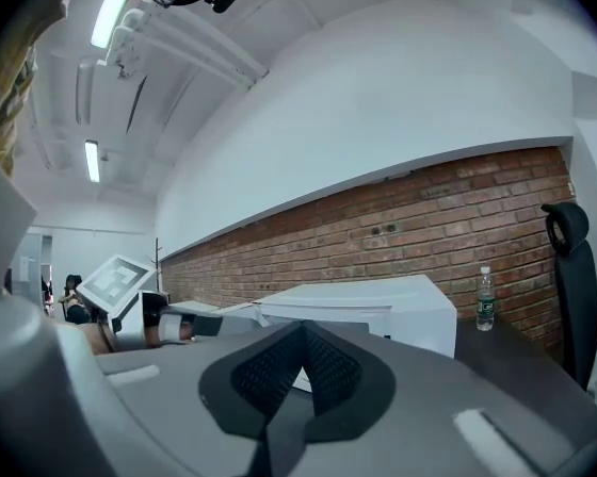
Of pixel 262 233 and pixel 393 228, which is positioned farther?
pixel 262 233

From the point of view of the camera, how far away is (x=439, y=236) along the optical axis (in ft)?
1.727

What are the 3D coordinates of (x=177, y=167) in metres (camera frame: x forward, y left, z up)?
(2.195, 1.988, 1.167)

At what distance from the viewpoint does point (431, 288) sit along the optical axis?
261 mm

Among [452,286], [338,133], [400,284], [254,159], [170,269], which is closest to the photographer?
[400,284]

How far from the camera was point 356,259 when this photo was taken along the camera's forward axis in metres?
0.720

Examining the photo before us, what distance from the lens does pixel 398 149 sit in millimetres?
537

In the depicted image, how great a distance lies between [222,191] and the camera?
122.9 centimetres

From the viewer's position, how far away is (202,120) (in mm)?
1723

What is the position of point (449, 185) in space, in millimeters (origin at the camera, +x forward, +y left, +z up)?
(505, -632, 229)

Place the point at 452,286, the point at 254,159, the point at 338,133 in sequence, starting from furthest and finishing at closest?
1. the point at 254,159
2. the point at 338,133
3. the point at 452,286

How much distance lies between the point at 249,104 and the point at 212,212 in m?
0.993

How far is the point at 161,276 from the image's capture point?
2.953 meters

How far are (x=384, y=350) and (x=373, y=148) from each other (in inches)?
29.22

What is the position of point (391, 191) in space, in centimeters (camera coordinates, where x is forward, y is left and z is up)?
(64.5, -41.6, 21.6)

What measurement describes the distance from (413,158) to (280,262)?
0.860 meters

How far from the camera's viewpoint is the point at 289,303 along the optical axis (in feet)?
1.160

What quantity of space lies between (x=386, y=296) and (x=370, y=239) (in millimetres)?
450

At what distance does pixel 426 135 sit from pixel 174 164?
347.4 cm

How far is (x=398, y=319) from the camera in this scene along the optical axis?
0.205m

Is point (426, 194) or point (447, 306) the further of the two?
point (426, 194)

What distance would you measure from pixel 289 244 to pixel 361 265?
433mm
